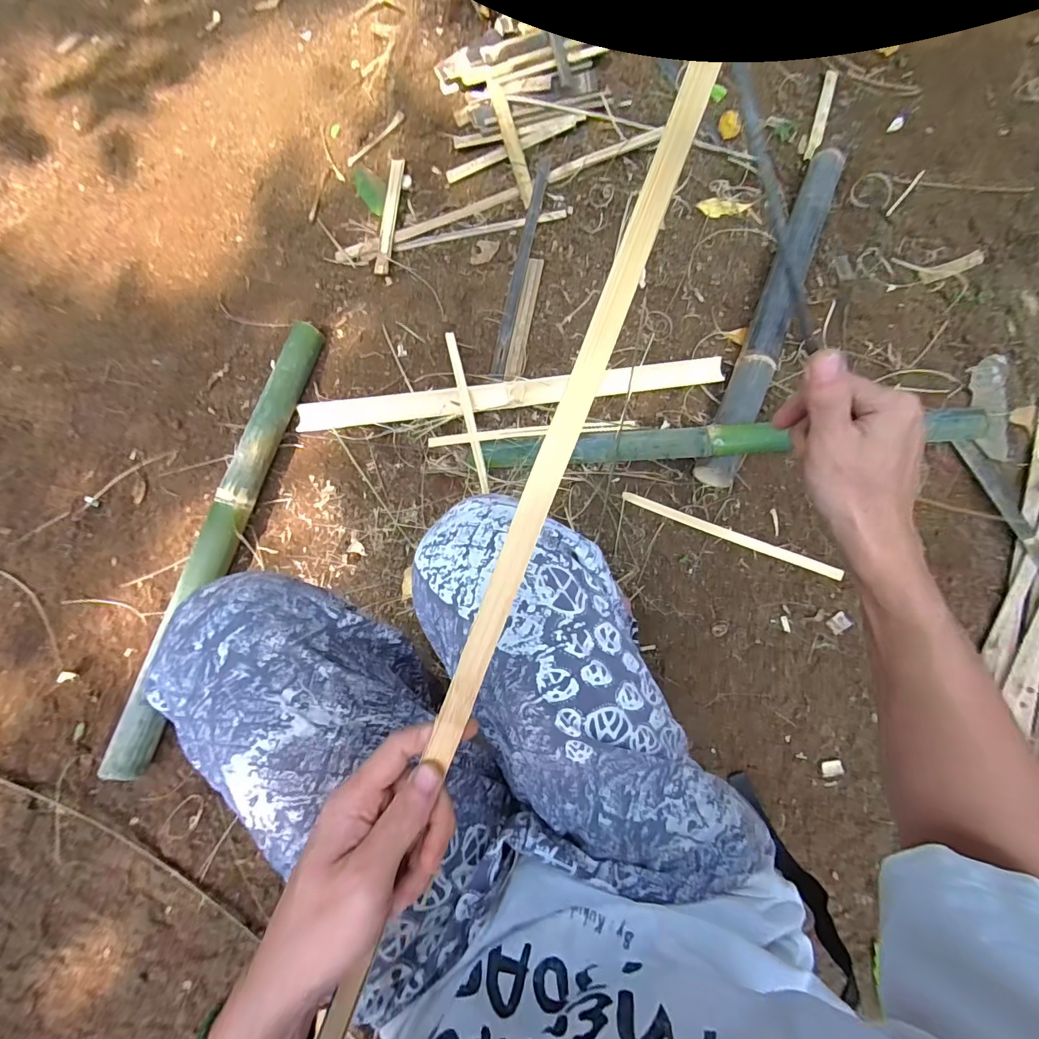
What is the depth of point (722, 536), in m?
0.760
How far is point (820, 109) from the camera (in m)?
0.982
